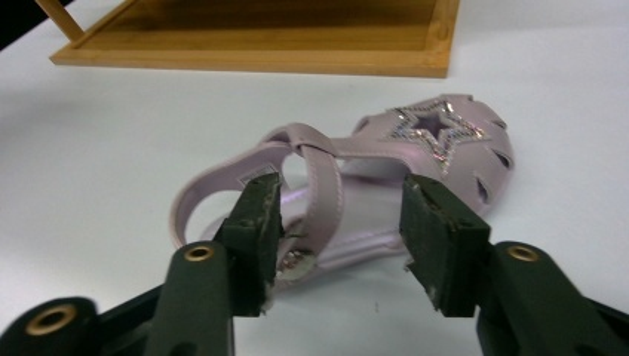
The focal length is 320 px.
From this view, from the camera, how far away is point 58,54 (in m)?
0.40

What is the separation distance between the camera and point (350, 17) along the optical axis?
1.020ft

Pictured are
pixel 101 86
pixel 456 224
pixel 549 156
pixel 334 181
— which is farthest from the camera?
pixel 101 86

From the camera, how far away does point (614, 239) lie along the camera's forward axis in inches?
5.77

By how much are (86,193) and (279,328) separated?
0.19m

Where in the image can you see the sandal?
[349,200]

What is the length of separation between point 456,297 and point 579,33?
0.27 m

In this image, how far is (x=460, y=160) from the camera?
136mm

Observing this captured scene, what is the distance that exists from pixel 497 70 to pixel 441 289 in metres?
0.22

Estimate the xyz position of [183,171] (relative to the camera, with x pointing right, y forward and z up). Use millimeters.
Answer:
(-96, 236, 5)

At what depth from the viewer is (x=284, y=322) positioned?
0.511ft

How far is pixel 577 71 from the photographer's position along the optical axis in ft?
0.70

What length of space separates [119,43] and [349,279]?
1.324 feet

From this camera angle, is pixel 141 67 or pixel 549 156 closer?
pixel 549 156

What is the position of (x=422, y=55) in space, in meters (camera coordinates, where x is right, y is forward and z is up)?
(0.082, 0.245, 0.093)

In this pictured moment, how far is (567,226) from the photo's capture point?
6.08 inches

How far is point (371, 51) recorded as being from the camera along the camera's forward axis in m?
0.26

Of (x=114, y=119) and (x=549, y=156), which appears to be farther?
(x=114, y=119)
